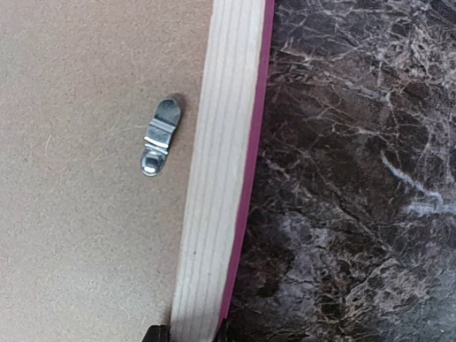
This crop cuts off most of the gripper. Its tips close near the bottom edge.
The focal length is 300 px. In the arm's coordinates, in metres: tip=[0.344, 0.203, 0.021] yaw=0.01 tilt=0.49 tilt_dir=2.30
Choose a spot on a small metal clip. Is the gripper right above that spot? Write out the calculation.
Small metal clip: at (162, 126)
Going straight down, the gripper lands at: (192, 338)
Offset right in the picture ≈ -0.010 m
Offset up in the picture ≈ 0.070 m
Picture right, in the arm's axes = (cos(yaw), sin(yaw)) = (cos(0.01), sin(0.01)) = (1.000, 0.010)
Picture up, in the arm's axes = (-sin(yaw), cos(yaw)) = (-0.010, 1.000)
Move = offset right * picture right + offset up * picture up = -0.010 * (1.000, 0.010) + 0.070 * (-0.010, 1.000) = (-0.011, 0.070) m
New position = tip + move = (0.344, 0.203) + (-0.011, 0.070) = (0.333, 0.273) m
Distance to move = sqrt((-0.011)^2 + 0.070^2) = 0.071 m
Lined up (within 0.02 m)? 0.071 >= 0.02, so no
